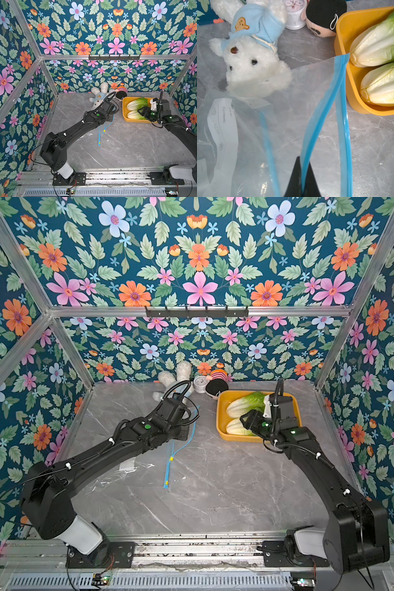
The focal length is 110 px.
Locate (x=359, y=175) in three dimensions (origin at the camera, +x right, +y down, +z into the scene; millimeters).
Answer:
(144, 164, 234)

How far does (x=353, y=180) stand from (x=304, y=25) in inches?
15.84

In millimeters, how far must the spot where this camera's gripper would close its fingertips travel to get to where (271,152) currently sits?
184

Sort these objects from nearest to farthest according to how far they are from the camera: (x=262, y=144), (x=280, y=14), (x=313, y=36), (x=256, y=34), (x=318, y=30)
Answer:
1. (x=280, y=14)
2. (x=256, y=34)
3. (x=262, y=144)
4. (x=318, y=30)
5. (x=313, y=36)

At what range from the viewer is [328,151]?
251 mm

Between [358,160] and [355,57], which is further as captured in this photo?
[355,57]

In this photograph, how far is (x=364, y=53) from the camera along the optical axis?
25.2cm

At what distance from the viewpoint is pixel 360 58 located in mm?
260

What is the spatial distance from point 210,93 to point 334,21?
0.357 m

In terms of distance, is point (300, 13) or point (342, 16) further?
point (300, 13)

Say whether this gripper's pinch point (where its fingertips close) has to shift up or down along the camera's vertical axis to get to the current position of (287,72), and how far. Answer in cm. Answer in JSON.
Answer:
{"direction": "up", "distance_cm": 10.9}

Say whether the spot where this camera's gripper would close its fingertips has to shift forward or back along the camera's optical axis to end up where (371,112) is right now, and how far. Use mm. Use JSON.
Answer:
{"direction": "forward", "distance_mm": 108}

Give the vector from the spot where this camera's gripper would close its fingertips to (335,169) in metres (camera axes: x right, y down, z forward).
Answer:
(0.083, 0.100, 0.146)

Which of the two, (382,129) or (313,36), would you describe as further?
(313,36)

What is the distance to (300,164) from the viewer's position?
8.1 cm

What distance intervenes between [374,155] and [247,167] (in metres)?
0.291

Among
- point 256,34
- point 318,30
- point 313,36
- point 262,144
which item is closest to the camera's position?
point 256,34

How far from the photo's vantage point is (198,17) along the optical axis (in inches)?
14.33

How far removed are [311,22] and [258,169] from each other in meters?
0.346

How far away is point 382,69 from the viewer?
9.26 inches

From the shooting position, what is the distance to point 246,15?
0.779ft

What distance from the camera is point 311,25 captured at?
281 millimetres

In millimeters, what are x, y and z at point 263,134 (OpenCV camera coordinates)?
(-74, 79, 266)

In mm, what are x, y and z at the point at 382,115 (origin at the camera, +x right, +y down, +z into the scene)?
(169, 30, 199)

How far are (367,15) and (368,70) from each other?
0.132 m

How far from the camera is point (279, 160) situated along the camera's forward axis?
0.820 feet

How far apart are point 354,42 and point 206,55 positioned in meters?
0.406
